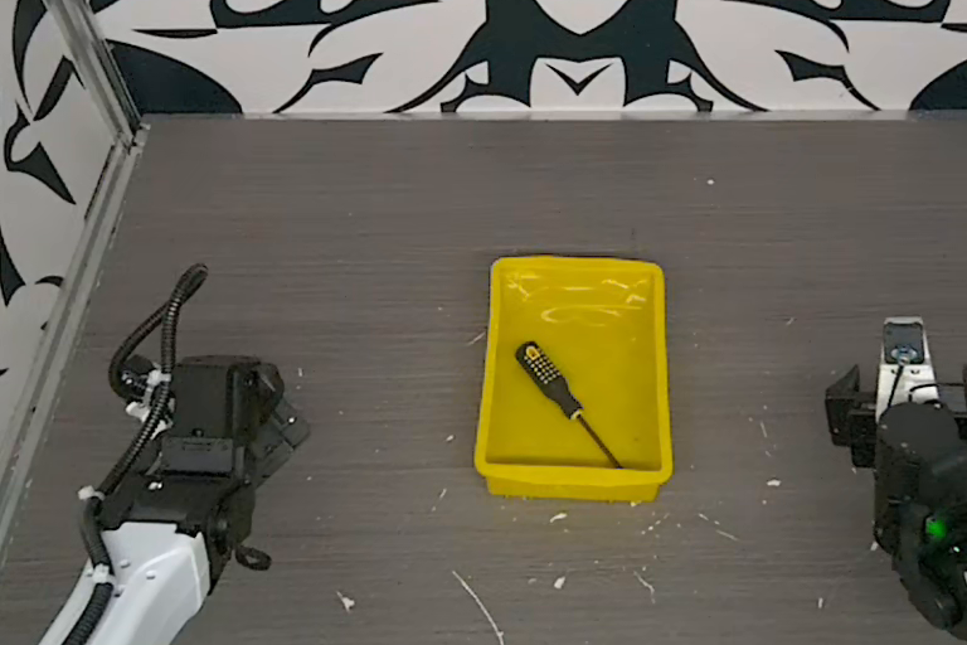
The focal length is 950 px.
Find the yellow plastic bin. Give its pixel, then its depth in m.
(574, 403), 0.958 m
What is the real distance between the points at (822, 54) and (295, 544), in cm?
84.3
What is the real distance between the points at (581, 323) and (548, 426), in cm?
13.5
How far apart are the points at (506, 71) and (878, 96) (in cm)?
49.3
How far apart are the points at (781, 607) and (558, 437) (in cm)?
25.4
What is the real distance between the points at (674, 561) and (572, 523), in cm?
9.9
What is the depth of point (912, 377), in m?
0.771
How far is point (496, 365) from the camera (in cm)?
92.3
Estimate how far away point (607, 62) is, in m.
1.218
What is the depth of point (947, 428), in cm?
69.6
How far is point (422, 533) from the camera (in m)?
0.892
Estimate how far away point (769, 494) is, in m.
0.919
